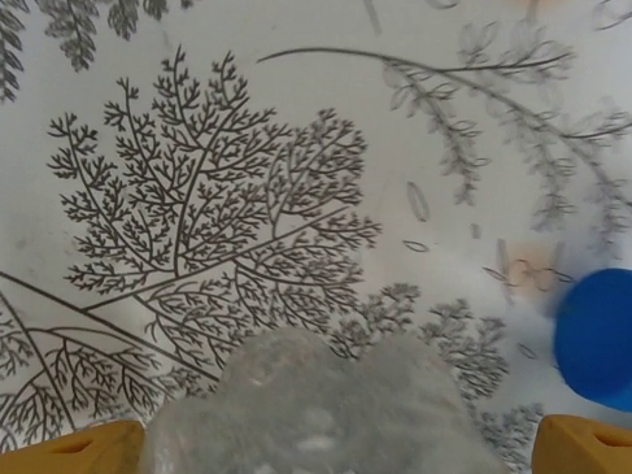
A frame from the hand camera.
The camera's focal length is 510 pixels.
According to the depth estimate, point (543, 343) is one hundred twenty-eight millimetres from the camera.
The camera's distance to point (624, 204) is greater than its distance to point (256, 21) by thirty-five millimetres.
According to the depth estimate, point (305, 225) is one hundred one millimetres from the camera.
